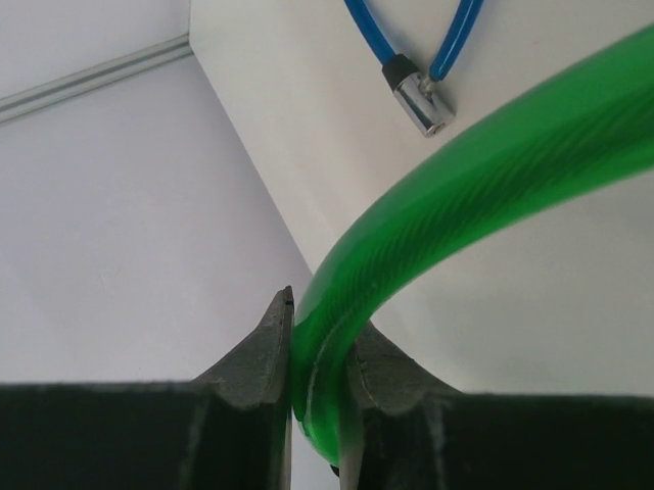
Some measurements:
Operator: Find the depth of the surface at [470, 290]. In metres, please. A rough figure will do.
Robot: 0.39 metres
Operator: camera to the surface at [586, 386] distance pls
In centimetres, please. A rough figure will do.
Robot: 32 centimetres
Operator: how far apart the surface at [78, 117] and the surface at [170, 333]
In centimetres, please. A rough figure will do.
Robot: 42 centimetres
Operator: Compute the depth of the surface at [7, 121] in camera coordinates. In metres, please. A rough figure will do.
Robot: 0.74 metres
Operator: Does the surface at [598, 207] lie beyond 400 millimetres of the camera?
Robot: No
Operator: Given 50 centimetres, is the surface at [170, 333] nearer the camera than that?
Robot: No
